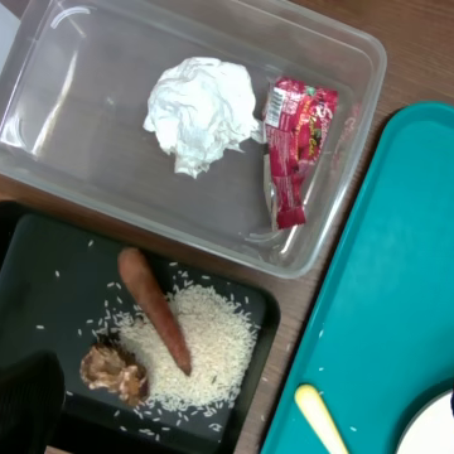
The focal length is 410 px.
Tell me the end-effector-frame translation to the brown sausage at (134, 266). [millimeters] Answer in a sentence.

Shift 111 millimetres to the left, 116 millimetres down and 237 millimetres forward.

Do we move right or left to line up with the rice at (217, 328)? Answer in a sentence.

Relative to my fingers, the rice at (217, 328) is on my left.

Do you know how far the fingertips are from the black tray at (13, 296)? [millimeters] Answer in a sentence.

Measured from the fingertips, the black tray is 370 millimetres away.

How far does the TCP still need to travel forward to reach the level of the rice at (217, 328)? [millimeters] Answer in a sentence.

The fingertips would draw even with the rice at (217, 328) after a forward move of 233 millimetres.

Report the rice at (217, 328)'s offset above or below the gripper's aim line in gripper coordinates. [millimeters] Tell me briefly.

Move the gripper 181 millimetres down.

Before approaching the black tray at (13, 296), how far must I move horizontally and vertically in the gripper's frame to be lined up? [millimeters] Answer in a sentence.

Move the gripper 232 millimetres to the left and 154 millimetres down.

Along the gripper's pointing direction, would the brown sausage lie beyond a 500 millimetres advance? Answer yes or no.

No

